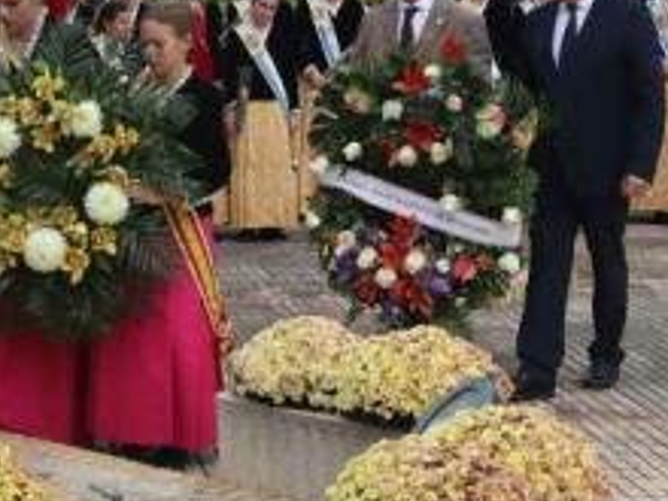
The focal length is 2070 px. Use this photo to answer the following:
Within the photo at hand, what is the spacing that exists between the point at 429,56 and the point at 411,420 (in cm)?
314

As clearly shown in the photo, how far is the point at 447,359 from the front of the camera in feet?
22.1

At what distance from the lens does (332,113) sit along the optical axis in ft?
31.0

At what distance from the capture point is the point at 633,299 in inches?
525

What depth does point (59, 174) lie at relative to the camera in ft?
24.7

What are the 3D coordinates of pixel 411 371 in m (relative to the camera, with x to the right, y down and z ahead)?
(0.24, 0.39, 6.67)

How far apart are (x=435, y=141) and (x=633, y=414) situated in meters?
1.57

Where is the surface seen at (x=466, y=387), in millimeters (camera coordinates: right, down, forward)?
(373, 388, 5951)

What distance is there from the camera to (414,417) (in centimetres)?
662

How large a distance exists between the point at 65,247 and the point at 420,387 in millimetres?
1532

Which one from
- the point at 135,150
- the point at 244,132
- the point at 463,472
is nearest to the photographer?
the point at 463,472

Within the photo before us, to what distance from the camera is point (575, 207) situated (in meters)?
9.68

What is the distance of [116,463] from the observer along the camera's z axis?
7.38 meters

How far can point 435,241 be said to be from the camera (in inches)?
367

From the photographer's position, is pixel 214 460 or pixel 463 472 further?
pixel 214 460

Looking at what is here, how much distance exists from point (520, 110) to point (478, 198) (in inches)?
16.9

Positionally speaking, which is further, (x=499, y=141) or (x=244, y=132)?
(x=244, y=132)

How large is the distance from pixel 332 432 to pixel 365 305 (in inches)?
107

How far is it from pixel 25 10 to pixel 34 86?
1.01 metres

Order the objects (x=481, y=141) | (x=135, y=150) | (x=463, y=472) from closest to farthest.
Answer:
(x=463, y=472), (x=135, y=150), (x=481, y=141)

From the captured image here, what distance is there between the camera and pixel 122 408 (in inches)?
308

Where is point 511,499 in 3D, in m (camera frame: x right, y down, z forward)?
(0.45, 0.63, 5.33)

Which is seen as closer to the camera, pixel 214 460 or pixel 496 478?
pixel 496 478
